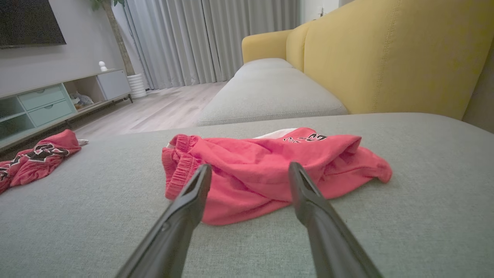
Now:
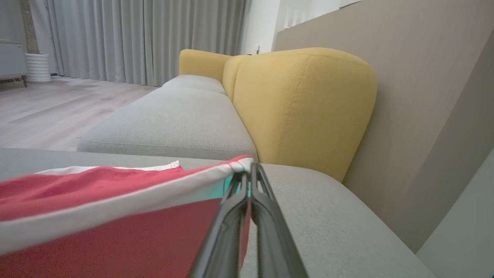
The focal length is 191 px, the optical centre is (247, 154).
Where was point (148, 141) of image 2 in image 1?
[246, 113]
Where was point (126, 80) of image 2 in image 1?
[199, 81]
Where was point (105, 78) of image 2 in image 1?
[183, 84]
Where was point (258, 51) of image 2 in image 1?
[322, 14]
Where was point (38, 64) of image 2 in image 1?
[136, 83]
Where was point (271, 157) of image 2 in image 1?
[366, 110]
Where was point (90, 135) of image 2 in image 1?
[202, 117]
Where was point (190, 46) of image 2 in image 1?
[249, 34]
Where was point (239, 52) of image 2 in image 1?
[299, 24]
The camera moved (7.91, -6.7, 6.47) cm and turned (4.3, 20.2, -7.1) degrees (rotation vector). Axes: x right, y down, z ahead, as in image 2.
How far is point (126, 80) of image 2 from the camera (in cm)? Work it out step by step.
In image 1: (199, 81)
Lens distortion: small
Corrected for the turn = (199, 81) rotated by (-4.3, -20.2, 7.1) degrees = (130, 76)
Disparity in x = 130 − 126 = 4 px, too small to triangulate
Depth by eye ≈ 327.1 cm
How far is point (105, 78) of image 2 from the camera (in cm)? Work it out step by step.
In image 1: (183, 84)
Lens distortion: small
Corrected for the turn = (183, 84) rotated by (-4.3, -20.2, 7.1) degrees = (109, 75)
Disparity in x = 109 − 105 = 4 px, too small to triangulate
Depth by eye ≈ 320.7 cm
